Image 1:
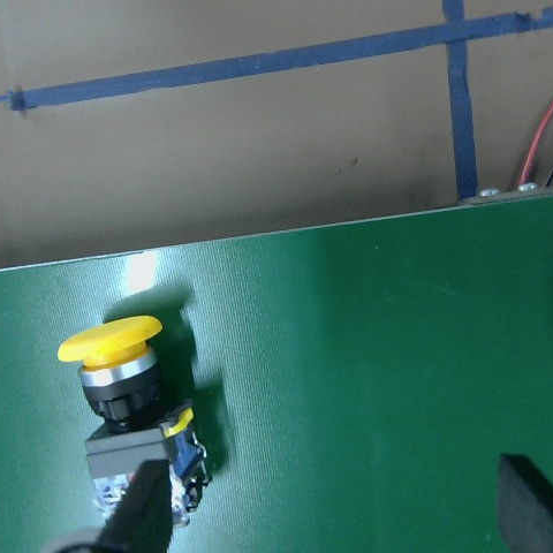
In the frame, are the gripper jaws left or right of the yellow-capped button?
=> right
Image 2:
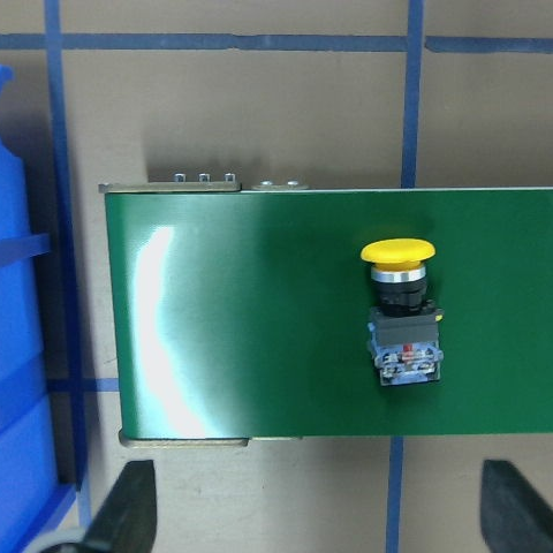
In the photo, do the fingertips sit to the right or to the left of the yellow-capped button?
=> left
